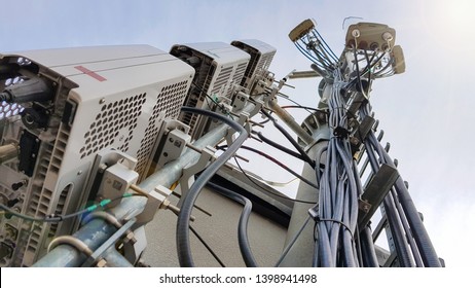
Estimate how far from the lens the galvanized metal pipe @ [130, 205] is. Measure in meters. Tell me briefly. Maybe 1.77 metres.
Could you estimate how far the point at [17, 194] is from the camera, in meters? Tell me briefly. Somewhere near 1.72 metres.
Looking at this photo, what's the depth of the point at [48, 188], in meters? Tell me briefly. I'd estimate 1.66 metres.
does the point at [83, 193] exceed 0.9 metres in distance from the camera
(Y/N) Y
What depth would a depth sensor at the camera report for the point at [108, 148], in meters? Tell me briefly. 1.86 metres from the camera.
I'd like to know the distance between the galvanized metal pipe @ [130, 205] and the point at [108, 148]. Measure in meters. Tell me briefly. Best guess: 0.25 metres.
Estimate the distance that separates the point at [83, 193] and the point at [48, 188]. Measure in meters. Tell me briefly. roughly 0.18 metres
